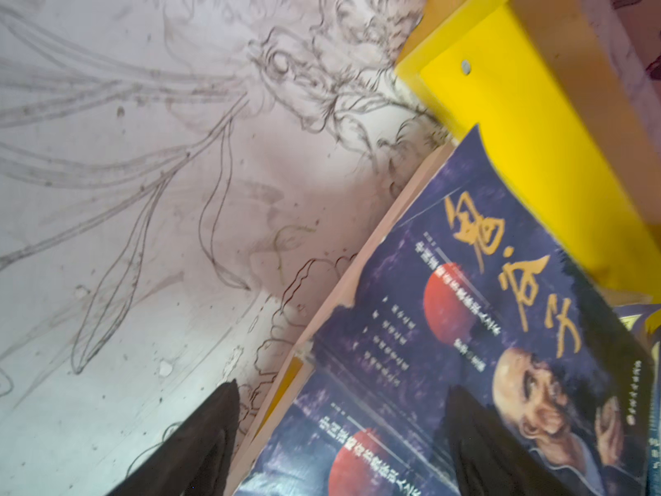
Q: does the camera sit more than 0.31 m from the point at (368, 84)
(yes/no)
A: No.
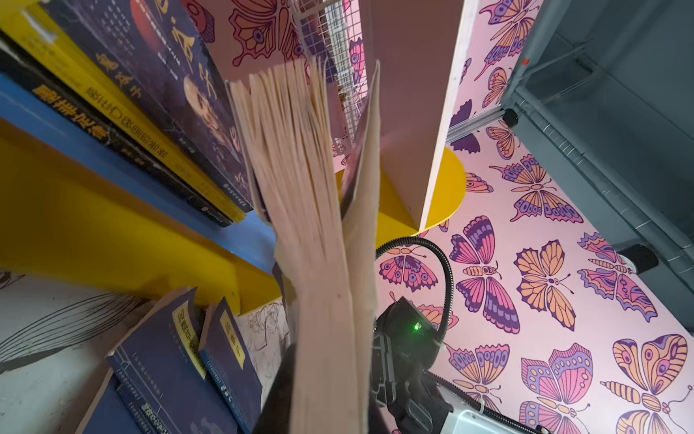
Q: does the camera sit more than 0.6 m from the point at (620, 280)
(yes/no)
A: Yes.
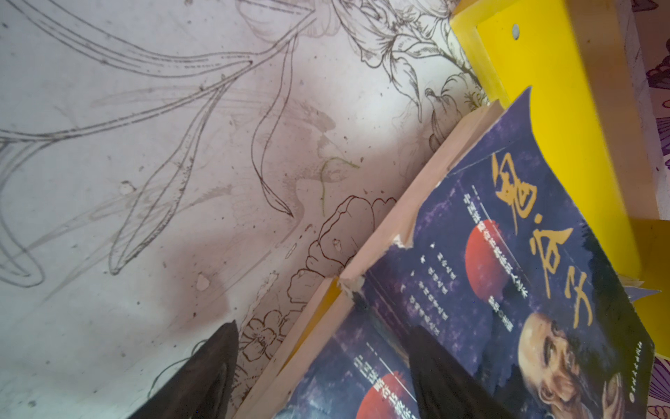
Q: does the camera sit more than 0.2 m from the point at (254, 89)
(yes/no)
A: No.
